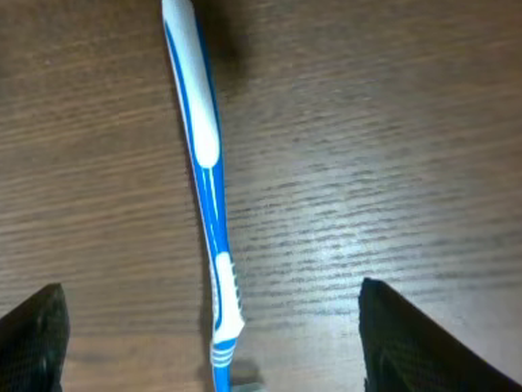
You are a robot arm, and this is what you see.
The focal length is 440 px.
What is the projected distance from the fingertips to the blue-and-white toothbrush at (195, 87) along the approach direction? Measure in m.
Something like 0.040 metres.

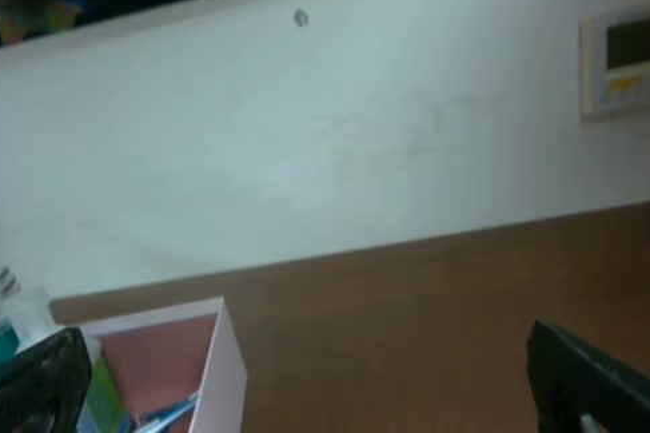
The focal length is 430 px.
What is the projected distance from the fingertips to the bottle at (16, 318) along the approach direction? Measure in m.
Something like 0.172 metres.

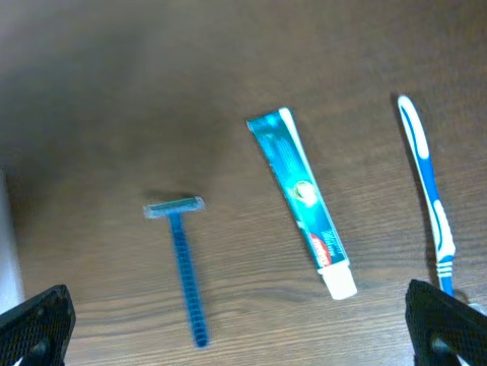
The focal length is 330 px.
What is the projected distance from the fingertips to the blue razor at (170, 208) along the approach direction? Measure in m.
Something like 0.169 metres.

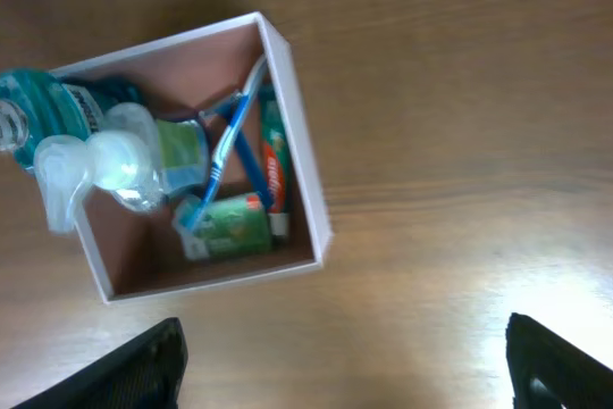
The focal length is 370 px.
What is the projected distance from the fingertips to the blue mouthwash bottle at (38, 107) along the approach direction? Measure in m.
Something like 0.172 metres.

